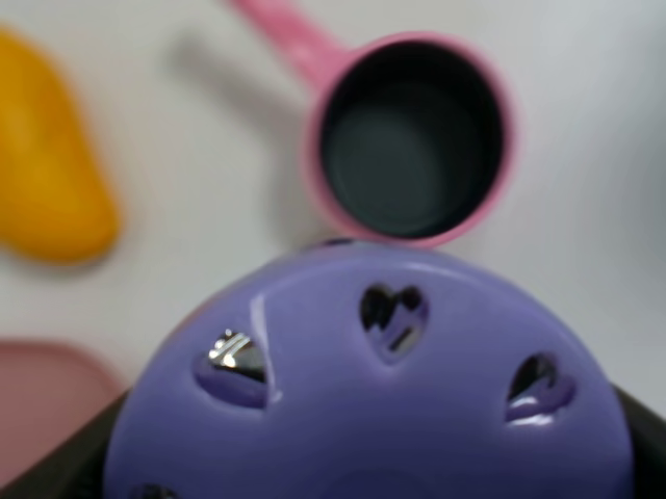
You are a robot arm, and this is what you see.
The surface at x=603, y=355 sits 29.3 centimetres from the camera.
The surface at x=231, y=124 is at a depth of 30.9 centimetres.
As far as I can tell, the surface at x=274, y=121 is 30.8 centimetres from the camera.
The estimated distance from the surface at x=99, y=43 to the surface at x=603, y=355 is 28.4 centimetres.
